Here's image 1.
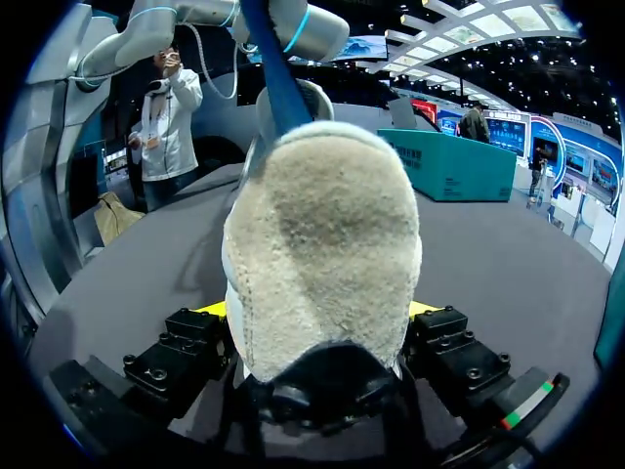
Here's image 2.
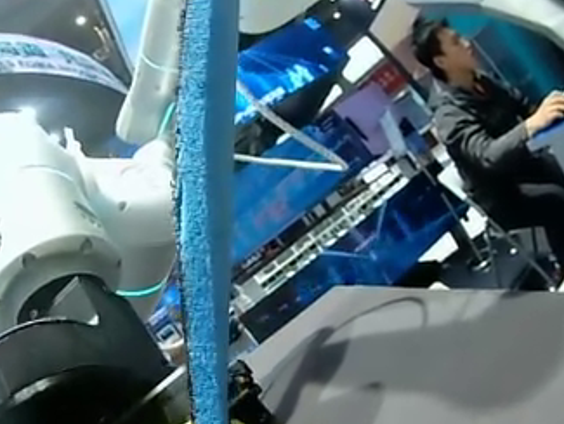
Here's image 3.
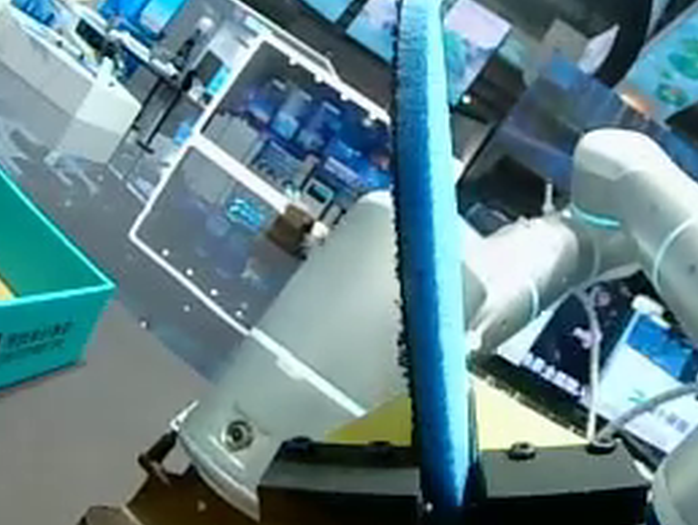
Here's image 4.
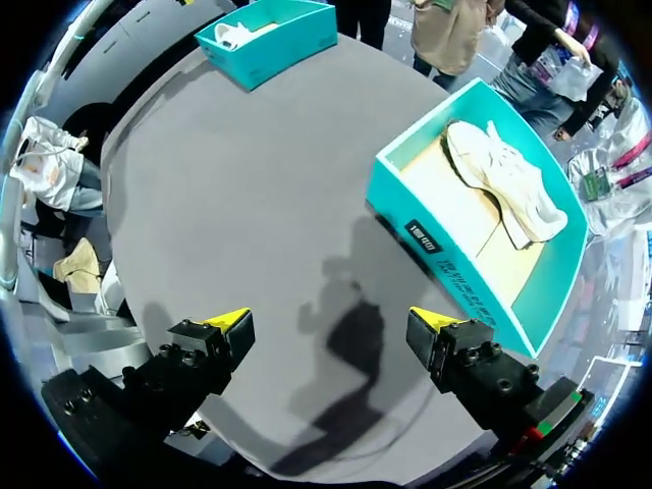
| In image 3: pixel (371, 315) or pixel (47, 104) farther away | pixel (47, 104) |
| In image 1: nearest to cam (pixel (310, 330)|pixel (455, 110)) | pixel (310, 330) |
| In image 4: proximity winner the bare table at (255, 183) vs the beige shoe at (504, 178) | the beige shoe |
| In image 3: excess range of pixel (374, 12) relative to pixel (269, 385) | 6.09m |
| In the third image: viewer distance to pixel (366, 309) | 0.29m |
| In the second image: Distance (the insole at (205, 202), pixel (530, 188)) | 1.39m |
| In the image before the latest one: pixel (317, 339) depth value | 0.28m |
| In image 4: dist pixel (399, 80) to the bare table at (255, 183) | 0.42m |
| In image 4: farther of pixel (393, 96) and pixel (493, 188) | pixel (393, 96) |
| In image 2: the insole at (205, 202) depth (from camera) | 0.06m |
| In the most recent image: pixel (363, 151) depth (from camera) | 0.38m |
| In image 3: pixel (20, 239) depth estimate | 0.79m |
